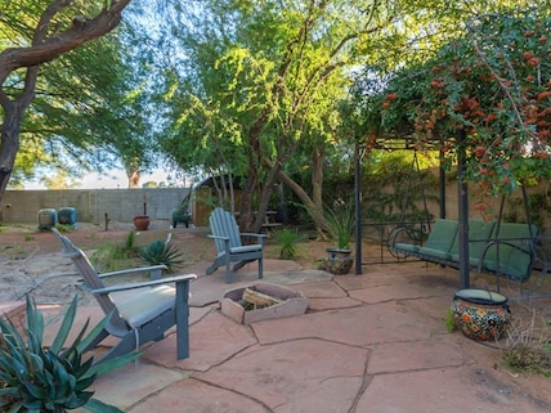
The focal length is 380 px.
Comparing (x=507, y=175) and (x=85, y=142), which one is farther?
(x=85, y=142)

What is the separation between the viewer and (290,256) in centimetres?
631

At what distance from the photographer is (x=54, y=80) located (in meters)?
6.89

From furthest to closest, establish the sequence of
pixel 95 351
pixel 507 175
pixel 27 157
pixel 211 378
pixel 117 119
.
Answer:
pixel 27 157, pixel 117 119, pixel 95 351, pixel 211 378, pixel 507 175

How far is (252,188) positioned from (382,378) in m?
5.54

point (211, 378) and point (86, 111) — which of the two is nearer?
point (211, 378)

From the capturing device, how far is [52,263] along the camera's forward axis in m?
6.04

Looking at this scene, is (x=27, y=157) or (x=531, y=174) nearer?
(x=531, y=174)

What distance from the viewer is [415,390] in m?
2.08

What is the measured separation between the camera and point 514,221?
4.79 metres

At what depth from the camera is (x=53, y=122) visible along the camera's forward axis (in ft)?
25.1

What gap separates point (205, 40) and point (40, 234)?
7.62 metres

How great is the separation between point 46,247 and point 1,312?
5.67 m

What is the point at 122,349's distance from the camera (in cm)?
229

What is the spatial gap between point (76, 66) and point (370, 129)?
538 centimetres

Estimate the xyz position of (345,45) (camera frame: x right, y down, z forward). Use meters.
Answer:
(1.05, -2.41, 5.62)

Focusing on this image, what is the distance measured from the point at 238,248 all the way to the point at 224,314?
1300 mm

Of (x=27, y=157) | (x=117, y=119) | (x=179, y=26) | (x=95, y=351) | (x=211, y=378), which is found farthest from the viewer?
(x=27, y=157)

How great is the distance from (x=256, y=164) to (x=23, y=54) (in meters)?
3.93

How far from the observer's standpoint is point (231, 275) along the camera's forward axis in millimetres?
4858

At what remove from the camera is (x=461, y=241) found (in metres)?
3.39

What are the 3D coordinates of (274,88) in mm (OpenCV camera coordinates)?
(-6, -1753, 5600)

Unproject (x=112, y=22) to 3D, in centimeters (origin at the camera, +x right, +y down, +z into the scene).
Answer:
(-195, -221, 455)
